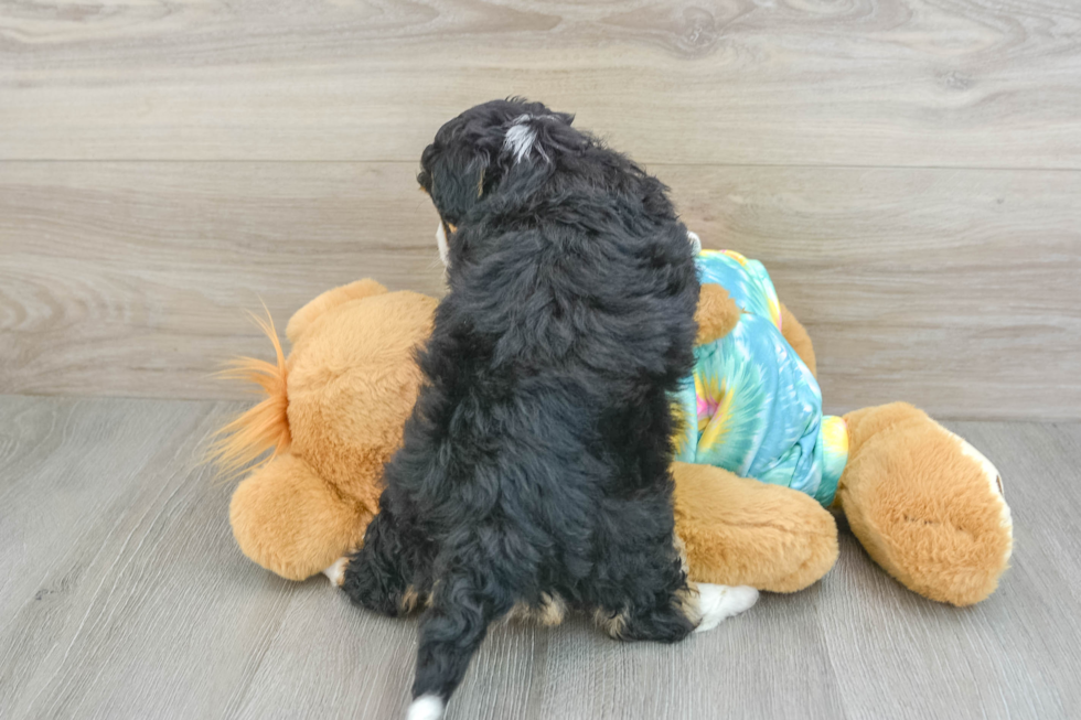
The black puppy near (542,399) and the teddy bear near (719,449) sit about 15.4 cm from each other.
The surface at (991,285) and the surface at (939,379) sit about 8.3 cm from each other.
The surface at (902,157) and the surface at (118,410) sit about 64.8 cm from each other.
